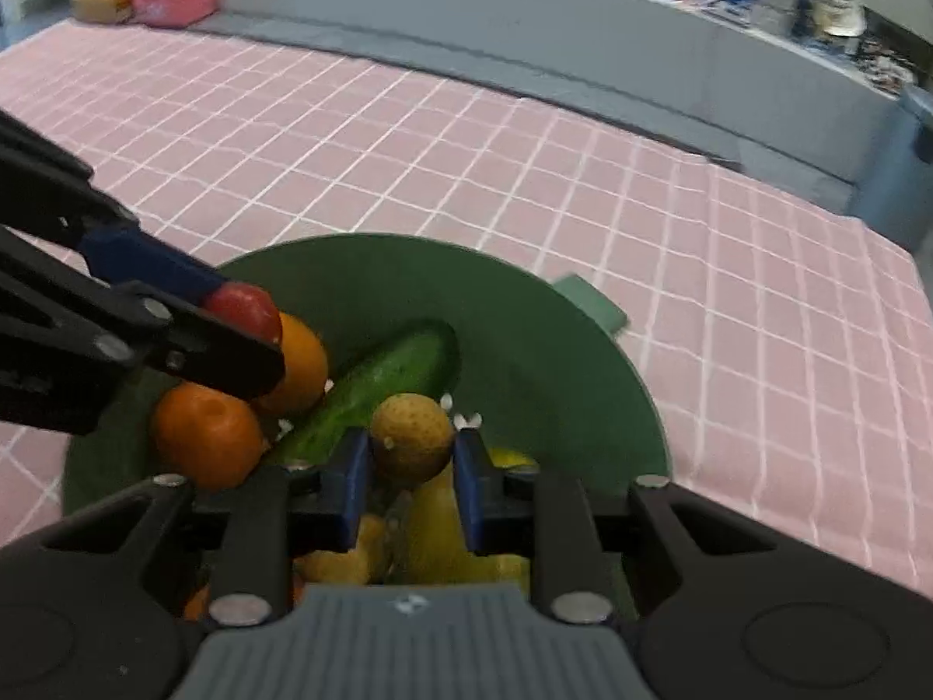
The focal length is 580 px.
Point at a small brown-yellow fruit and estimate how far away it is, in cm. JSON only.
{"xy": [412, 439], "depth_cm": 14.1}
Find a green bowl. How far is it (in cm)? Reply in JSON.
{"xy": [546, 348], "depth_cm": 22.5}
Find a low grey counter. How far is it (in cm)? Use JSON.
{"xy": [500, 5], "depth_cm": 151.6}
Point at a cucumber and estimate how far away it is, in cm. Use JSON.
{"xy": [391, 379], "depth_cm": 22.1}
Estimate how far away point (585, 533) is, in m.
0.076
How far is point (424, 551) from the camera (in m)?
0.174
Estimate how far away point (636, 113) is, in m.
1.462
